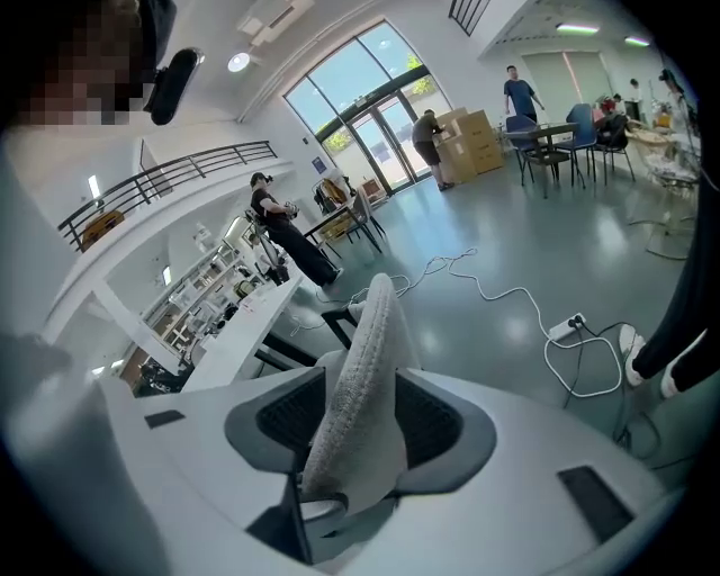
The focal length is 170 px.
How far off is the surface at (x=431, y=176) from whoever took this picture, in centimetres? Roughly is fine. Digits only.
409
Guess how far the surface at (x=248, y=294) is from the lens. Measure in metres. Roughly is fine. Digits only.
2.38
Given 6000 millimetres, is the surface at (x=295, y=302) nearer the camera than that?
yes
